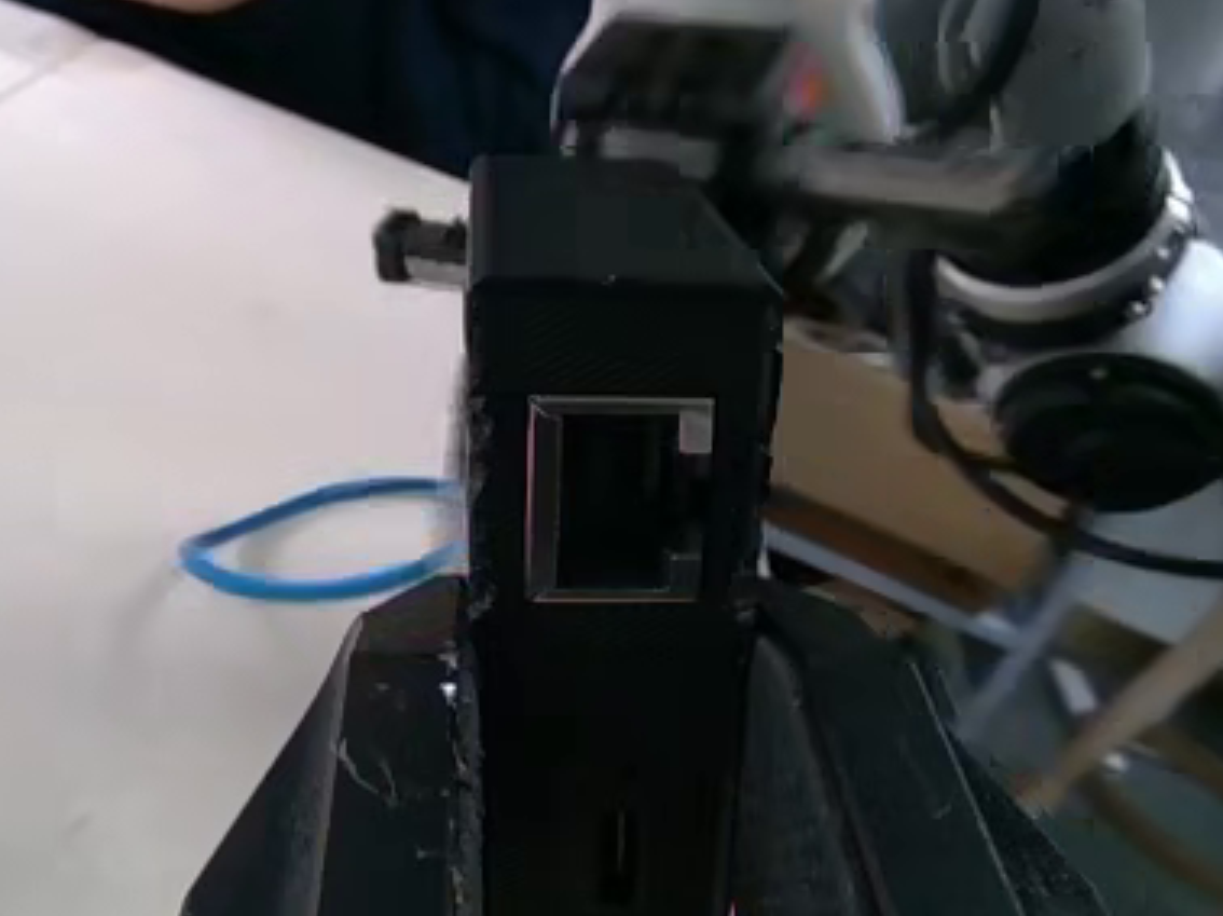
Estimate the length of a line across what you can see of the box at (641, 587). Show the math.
True size ≈ 2.0 cm
Opposite edges: (470, 587), (752, 587)
Size in the image = 752 - 470 = 282 px
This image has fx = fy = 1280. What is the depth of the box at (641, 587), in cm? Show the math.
Depth = focal length * true size / size in the image = 1280 * 2.0 / 282 = 9.1 cm
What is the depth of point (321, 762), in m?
0.073
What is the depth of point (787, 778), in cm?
7.9
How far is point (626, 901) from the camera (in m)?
0.095
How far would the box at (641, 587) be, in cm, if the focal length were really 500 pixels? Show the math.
Depth = focal length * true size / size in the image = 500 * 2.0 / 282 = 3.5 cm
